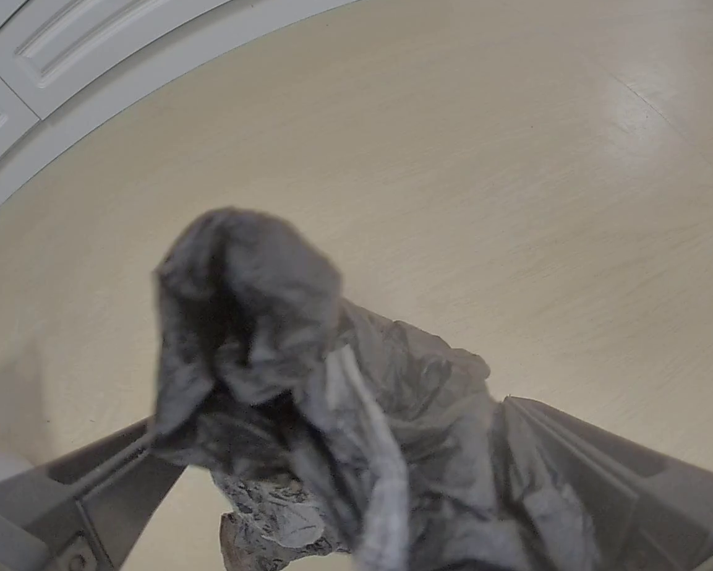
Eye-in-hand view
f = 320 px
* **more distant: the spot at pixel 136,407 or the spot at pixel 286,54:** spot at pixel 286,54
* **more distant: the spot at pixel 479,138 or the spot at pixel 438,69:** spot at pixel 438,69
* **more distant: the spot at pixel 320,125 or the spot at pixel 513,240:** spot at pixel 320,125
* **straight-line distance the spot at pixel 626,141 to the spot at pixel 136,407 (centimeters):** 48.4
